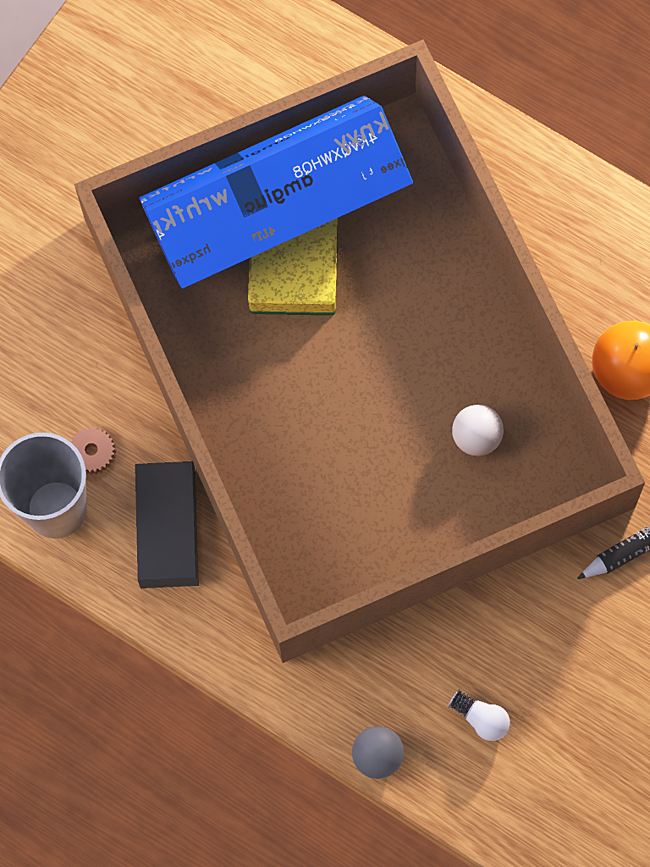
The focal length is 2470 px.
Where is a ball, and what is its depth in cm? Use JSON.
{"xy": [377, 752], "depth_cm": 183.8}
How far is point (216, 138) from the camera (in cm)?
194.2
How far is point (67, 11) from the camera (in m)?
2.059
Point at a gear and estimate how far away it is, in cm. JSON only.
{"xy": [98, 442], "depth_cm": 194.1}
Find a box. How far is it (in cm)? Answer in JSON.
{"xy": [276, 190], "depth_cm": 189.5}
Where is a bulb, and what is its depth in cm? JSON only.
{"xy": [481, 716], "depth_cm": 185.8}
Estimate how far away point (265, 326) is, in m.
1.973
